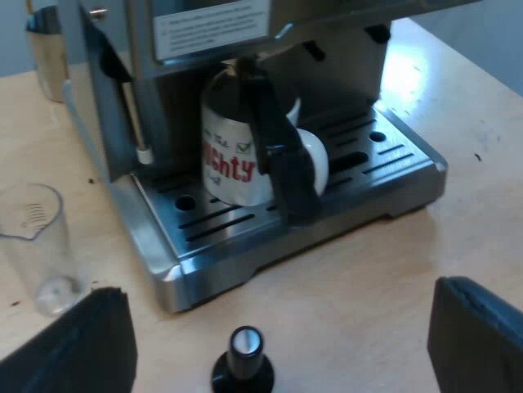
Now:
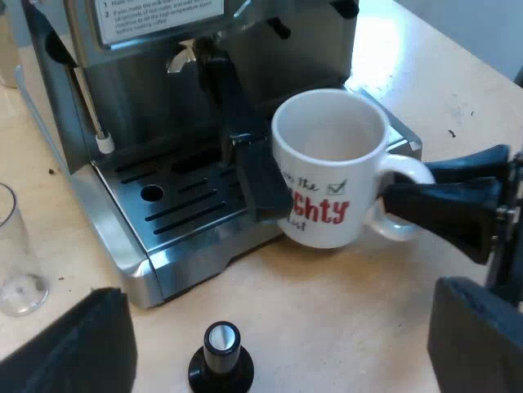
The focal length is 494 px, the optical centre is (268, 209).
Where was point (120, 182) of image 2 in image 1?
[157, 192]
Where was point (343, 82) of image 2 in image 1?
[372, 104]
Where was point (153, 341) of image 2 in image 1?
[180, 343]
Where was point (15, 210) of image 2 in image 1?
[61, 213]
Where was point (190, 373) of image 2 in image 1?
[213, 378]
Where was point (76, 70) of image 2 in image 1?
[125, 84]
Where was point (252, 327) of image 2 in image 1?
[276, 336]
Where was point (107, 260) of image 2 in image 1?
[140, 266]
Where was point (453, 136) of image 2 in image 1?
[479, 159]
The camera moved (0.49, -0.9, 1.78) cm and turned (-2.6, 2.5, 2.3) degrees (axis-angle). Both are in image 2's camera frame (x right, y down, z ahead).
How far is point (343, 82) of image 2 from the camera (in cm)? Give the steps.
In image 1: (372, 104)
Lens distortion: small
With the camera's turn undone = (372, 104) rotated by (2.6, -2.5, -2.3) degrees = (346, 78)
Parallax in y = 78 - 82 = -4 px, too small to triangulate
Estimated depth ≈ 54.9 cm
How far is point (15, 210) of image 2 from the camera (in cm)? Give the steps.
In image 1: (61, 213)
Lens distortion: small
With the camera's turn undone = (61, 213) rotated by (2.6, -2.5, -2.3) degrees = (35, 199)
Parallax in x = 35 - 15 = 20 px
Pixels from centre = 35 - 268 = -233 px
Depth = (focal length * move right - pixels from centre * move ahead) / parallax = (494 * 0.49 - (-233) * 1.78) / 20 = (242.06 - (-414.74)) / 20 = 656.8 / 20 = 32.8 cm
